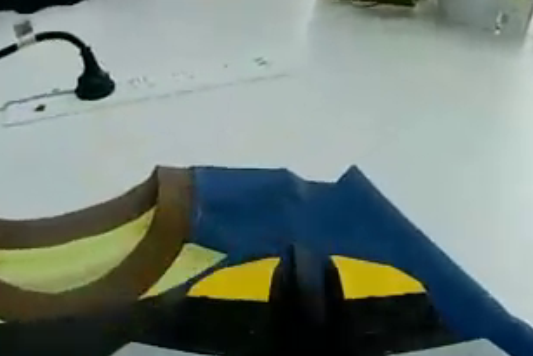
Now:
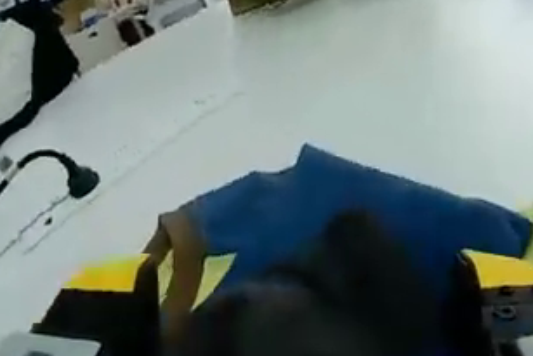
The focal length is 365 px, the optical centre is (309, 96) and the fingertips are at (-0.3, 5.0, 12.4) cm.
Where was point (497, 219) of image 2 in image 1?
out of view
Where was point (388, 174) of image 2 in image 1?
[435, 246]
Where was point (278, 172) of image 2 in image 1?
[310, 182]
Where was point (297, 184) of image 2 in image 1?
[329, 206]
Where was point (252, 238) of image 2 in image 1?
[254, 244]
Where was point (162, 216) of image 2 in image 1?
[160, 167]
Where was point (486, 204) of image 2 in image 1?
[529, 328]
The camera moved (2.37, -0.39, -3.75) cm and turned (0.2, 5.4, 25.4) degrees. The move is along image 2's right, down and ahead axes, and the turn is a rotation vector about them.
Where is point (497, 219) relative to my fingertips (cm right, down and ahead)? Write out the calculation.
Same point in image 1: out of view, so can't triangulate
Depth: about 14.5 cm
Right of the camera: about 8.7 cm
Down from the camera: about 5.7 cm
From the fingertips = (right, down, depth) - fingertips = (8.7, 5.7, 14.5) - (-0.3, 5.0, 12.4) = (9.0, 0.7, 2.1) cm
Would closing now pinch that exact spot? no
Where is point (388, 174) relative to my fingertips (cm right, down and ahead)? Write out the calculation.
Same point in image 1: (435, 246)
Lens distortion: too large to triangulate
Depth: about 20.9 cm
Right of the camera: about 4.7 cm
Down from the camera: about 4.6 cm
From the fingertips = (right, down, depth) - fingertips = (4.7, 4.6, 20.9) - (-0.3, 5.0, 12.4) = (5.0, -0.4, 8.5) cm
Would closing now pinch that exact spot? no
